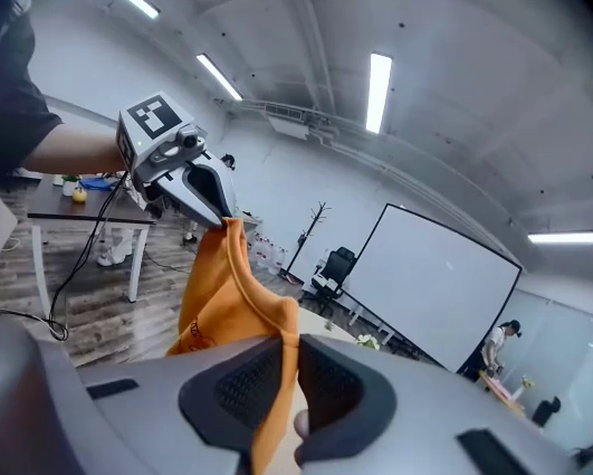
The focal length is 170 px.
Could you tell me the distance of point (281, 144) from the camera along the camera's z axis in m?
3.952

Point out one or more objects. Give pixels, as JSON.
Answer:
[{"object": "cloth", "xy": [232, 296]}]

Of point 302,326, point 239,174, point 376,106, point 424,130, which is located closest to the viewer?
point 302,326

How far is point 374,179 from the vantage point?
3.288 m

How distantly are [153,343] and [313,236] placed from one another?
10.042 ft

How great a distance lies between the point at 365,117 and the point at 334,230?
237.7 centimetres

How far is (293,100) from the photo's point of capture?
3.332 meters

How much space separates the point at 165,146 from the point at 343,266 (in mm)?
3053

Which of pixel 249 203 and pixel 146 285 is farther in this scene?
pixel 249 203

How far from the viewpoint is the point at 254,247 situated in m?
3.444

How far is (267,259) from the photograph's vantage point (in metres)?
3.466

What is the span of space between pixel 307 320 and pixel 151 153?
0.941 metres

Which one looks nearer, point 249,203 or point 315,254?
point 315,254

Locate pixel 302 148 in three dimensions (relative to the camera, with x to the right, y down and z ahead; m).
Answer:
(0.137, -2.128, 3.797)

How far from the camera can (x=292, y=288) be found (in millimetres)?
3147

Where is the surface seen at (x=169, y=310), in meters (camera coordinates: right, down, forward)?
(-1.154, 0.635, 1.208)

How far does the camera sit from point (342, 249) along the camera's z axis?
121.08 inches

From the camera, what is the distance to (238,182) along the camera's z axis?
416.4 cm
